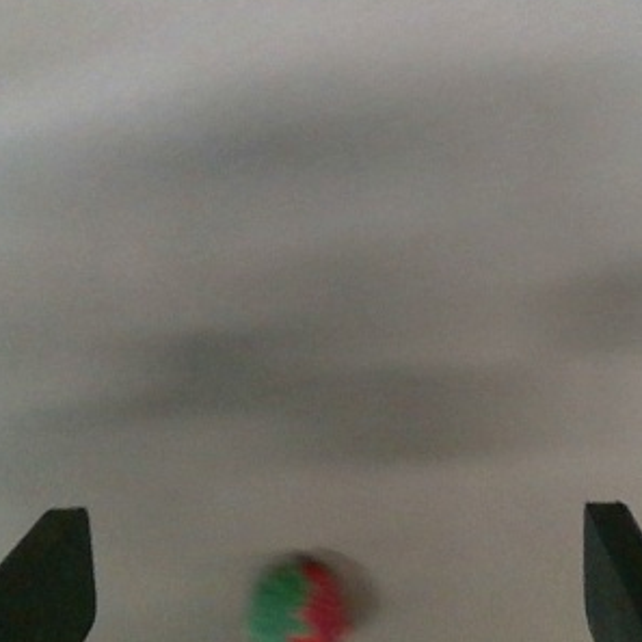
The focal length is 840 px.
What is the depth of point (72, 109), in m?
0.270
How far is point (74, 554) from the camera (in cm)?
14.1
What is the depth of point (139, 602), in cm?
31.1
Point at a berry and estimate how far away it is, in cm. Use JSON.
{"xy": [301, 608], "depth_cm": 27.4}
